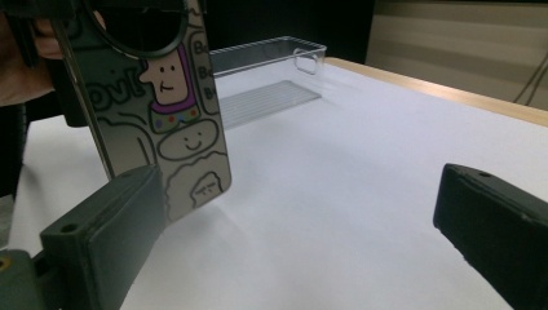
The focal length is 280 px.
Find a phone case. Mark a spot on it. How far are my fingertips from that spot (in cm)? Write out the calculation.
Where the fingertips would meet: pixel (295, 176), depth ≈ 11.2 cm
Phone case: pixel (147, 93), depth ≈ 15.8 cm
Forward = object depth − fingertip depth = 15.8 − 11.2 = 4.6 cm
Right of the fingertips ≈ -8.0 cm
Down from the fingertips ≈ -4.3 cm
Total distance = √(forward² + right² + down²) = √(4.6² + (-8.0)² + (-4.3)²) = 10.2 cm
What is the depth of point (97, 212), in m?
0.061
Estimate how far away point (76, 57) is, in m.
0.131
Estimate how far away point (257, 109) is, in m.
0.366
